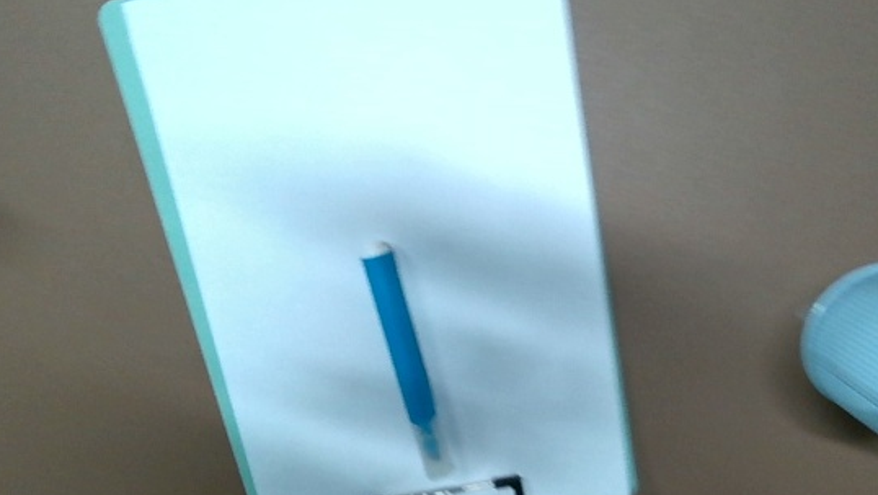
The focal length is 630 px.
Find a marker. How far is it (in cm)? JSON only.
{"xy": [400, 347], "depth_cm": 32.8}
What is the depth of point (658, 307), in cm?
33.1
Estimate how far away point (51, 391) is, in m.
0.36
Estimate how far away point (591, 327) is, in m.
0.33
